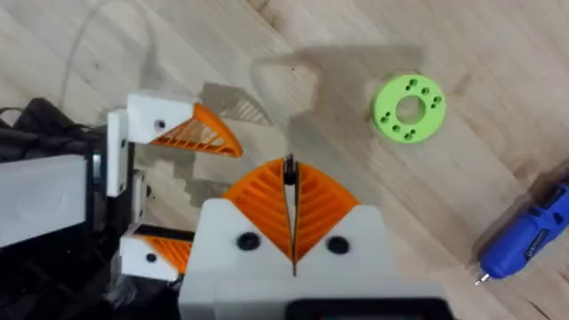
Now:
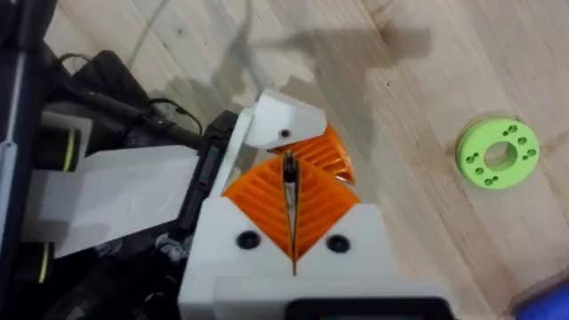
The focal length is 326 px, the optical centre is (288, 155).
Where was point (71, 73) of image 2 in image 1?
[11, 125]
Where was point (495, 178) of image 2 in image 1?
[413, 131]
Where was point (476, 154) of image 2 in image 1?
[387, 113]
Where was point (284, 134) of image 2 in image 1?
[161, 125]
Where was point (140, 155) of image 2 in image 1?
[18, 165]
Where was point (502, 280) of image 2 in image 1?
[457, 229]
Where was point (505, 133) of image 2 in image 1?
[408, 88]
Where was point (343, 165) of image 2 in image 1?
[224, 142]
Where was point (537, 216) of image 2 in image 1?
[468, 159]
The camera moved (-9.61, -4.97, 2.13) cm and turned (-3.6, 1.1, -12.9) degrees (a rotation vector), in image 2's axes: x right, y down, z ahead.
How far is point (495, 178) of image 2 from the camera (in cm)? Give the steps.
Same point in image 1: (413, 131)
Lens distortion: small
Without the rotation = (413, 131) rotated by (3.6, -1.1, 12.9) degrees = (411, 139)
Disparity in x = 411 - 495 = -84 px
Pixels from centre = 411 - 288 = 123 px
Depth = (focal length × move right - pixels from centre × move ahead) / disparity = (326 × (-9.61) - 123 × 2.13) / (-84) = (-3132.86 - 261.99) / (-84) = -3394.85 / (-84) = 40.4 cm
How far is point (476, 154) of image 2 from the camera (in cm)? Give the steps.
Same point in image 1: (387, 113)
Lens distortion: small
Without the rotation = (387, 113) rotated by (3.6, -1.1, 12.9) degrees = (390, 115)
Disparity in x = 390 - 476 = -86 px
Pixels from centre = 390 - 288 = 102 px
Depth = (focal length × move right - pixels from centre × move ahead) / disparity = (326 × (-9.61) - 102 × 2.13) / (-86) = (-3132.86 - 217.26) / (-86) = -3350.12 / (-86) = 39.0 cm
